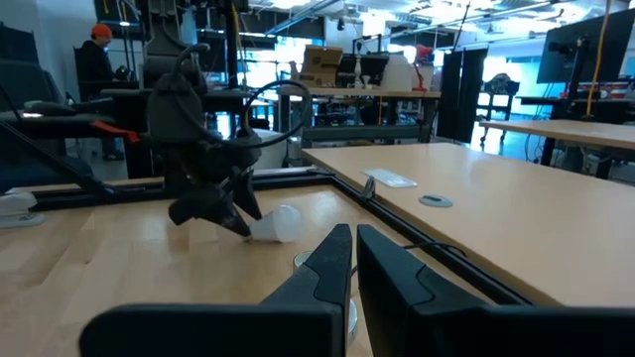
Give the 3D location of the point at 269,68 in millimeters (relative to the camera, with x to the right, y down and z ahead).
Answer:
(-850, -1841, 5337)

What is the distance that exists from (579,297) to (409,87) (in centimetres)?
234.1

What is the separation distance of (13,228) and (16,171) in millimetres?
1420

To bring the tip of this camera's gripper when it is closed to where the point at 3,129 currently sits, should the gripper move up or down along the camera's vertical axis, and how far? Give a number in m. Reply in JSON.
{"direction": "up", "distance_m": 0.107}

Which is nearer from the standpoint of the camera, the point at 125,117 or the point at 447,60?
the point at 125,117

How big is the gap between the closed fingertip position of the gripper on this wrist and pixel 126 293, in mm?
389

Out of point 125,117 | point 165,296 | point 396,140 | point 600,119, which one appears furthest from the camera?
point 396,140

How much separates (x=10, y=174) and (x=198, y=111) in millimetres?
1795

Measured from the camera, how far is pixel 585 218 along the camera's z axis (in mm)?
636

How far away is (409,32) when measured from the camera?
5.56m

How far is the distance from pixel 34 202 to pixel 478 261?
2.450 feet

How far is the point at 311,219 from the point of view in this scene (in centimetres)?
61.0

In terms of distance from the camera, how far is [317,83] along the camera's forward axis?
7.752 ft

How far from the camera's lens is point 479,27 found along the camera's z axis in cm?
546.5

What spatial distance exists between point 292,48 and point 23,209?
5471 millimetres

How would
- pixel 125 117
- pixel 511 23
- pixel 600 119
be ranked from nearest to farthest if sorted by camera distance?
pixel 125 117
pixel 600 119
pixel 511 23

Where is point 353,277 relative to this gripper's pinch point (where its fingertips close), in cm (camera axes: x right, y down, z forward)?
(3.2, 10.8, 30.9)

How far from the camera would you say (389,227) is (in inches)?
22.83

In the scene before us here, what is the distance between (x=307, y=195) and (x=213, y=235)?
25.8cm

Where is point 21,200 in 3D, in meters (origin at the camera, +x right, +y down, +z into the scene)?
(-0.514, 0.036, 0.547)

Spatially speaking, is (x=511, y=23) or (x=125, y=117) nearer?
(x=125, y=117)

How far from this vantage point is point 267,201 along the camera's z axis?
0.69 meters

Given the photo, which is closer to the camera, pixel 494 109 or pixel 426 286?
pixel 426 286

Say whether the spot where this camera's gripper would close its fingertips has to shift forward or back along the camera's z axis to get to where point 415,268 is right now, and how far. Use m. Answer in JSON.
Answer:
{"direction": "back", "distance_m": 0.036}

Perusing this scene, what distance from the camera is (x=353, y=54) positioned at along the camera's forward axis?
2459 mm

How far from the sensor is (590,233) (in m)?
0.57

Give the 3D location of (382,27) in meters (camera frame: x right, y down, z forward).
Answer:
(1.073, -2.646, 5.561)
